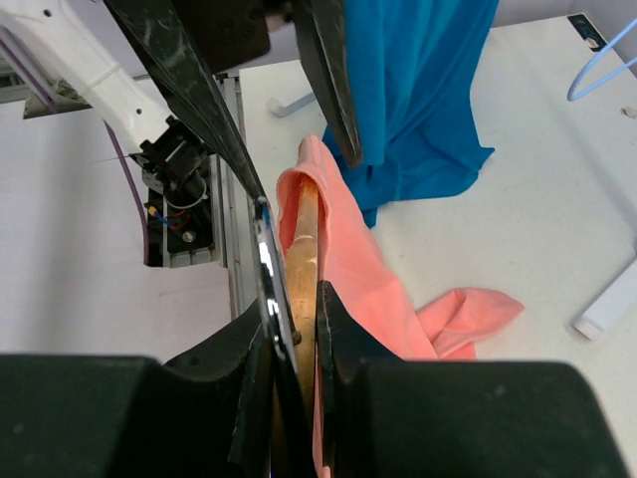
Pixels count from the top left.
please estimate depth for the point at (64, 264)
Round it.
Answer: 0.59 meters or so.
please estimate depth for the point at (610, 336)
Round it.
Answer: 0.49 meters or so.
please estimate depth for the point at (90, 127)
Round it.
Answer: 0.72 meters or so.
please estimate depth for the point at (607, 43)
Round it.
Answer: 0.72 meters or so.
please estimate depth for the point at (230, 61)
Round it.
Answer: 0.20 meters or so.
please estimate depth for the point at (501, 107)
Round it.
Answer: 0.68 meters or so.
